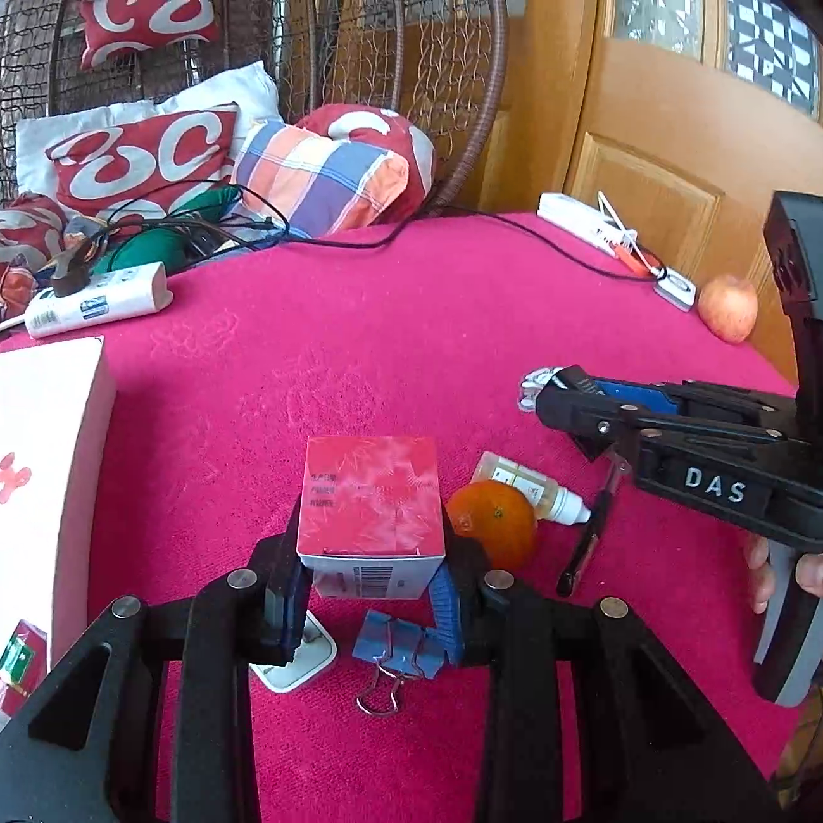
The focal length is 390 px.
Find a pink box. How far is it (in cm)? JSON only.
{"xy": [370, 524], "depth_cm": 8.2}
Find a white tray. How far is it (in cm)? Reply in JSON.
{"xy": [61, 418], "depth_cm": 14.3}
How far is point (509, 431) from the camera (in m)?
0.210
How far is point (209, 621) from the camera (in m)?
0.064
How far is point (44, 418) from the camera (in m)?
0.143
